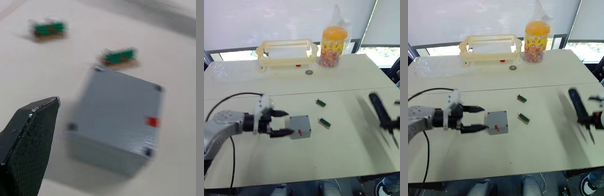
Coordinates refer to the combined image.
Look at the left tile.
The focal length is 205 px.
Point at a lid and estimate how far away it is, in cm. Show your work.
Pixel: (114, 106)
Opposite edges: (82, 99), (158, 122)
Apparent size = √((158 - 82)² + (122 - 99)²) = 79 px
Actual size ≈ 6.7 cm
Depth = focal length · actual size / apparent size = 205 · 6.7 / 79 = 17.4 cm
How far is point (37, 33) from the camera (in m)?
0.292
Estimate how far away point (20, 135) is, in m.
0.063
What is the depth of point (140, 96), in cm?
18.7
